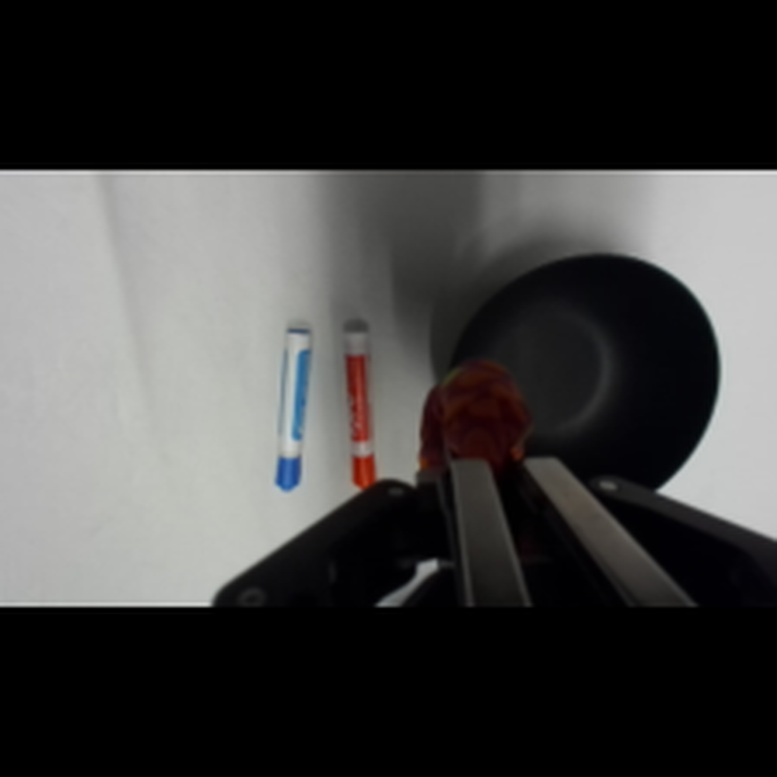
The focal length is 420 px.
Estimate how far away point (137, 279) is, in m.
0.288
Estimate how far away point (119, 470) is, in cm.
32.3
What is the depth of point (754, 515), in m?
0.362
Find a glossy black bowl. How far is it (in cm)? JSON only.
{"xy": [615, 365], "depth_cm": 31.0}
